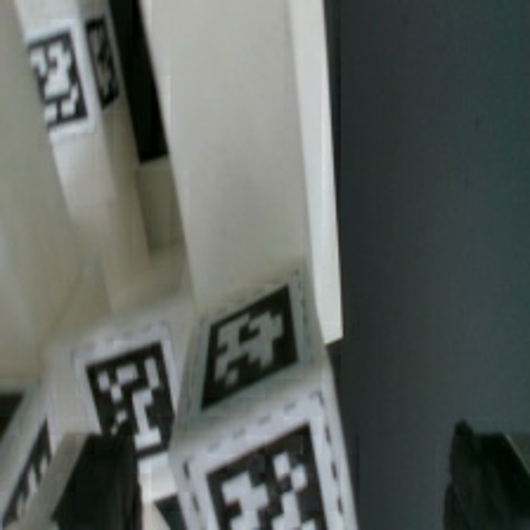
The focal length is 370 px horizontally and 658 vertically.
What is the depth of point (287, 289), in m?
0.086
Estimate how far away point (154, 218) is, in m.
0.175
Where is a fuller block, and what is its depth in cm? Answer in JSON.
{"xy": [256, 443], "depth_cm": 6.6}
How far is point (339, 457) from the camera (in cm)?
6.9
